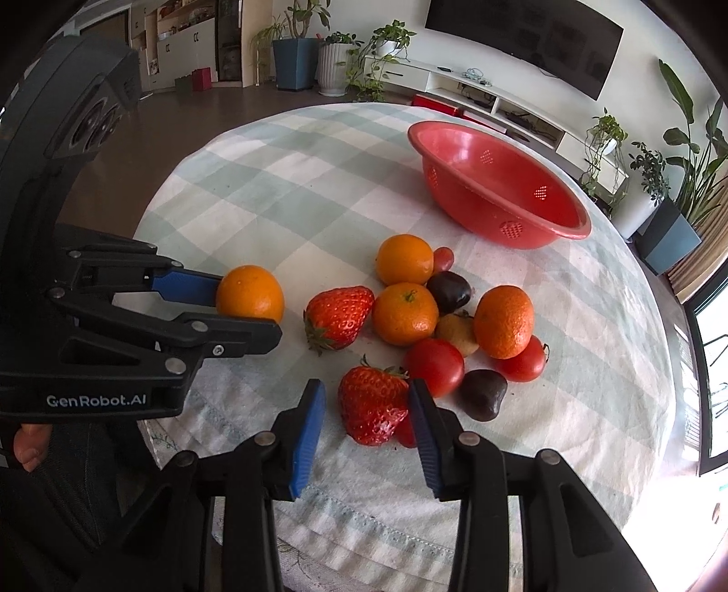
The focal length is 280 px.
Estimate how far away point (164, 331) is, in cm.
7.8
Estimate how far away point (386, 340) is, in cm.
15.4
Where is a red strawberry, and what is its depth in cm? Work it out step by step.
Pixel: (335, 317)
Edges: (305, 328), (371, 308)
Size in the image = sqrt((371 - 305)**2 + (328 - 308)**2) = 69 px
True size ~ 3.6 cm
Distance = focal length * true size / size in the image = 280 * 3.6 / 69 = 14.6 cm
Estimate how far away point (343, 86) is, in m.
1.680
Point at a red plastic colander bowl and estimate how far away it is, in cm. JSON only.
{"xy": [499, 206], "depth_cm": 16.1}
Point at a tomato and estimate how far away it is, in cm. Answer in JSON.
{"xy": [433, 360], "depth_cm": 13.8}
